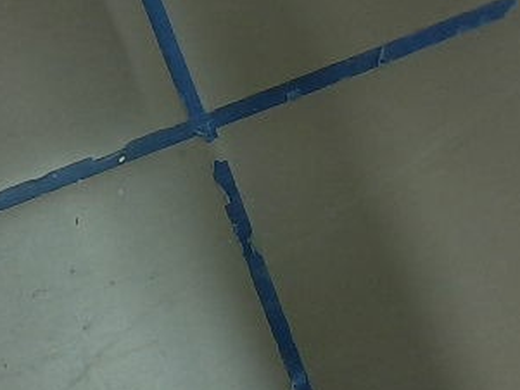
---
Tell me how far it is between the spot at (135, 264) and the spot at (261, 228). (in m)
Best guess: 0.073 meters.
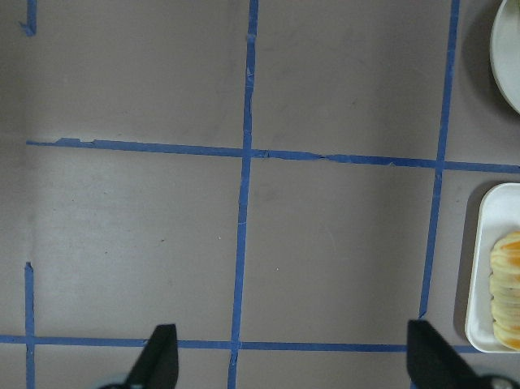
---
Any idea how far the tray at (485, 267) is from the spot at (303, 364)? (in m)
I get 0.264 meters.
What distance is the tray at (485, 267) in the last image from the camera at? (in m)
It's about 0.481 meters away.
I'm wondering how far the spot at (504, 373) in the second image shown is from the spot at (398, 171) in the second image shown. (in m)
About 0.319 meters, straight-line.
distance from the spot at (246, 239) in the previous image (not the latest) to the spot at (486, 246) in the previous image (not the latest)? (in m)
It's about 0.137 meters.
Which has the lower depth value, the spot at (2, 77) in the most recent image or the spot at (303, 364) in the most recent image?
The spot at (2, 77) in the most recent image is closest.
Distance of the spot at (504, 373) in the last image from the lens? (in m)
0.503 meters or so.
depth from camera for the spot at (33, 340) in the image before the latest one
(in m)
It's roughly 0.442 meters from the lens.
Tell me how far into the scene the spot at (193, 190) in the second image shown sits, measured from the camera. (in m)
Around 0.444 meters.
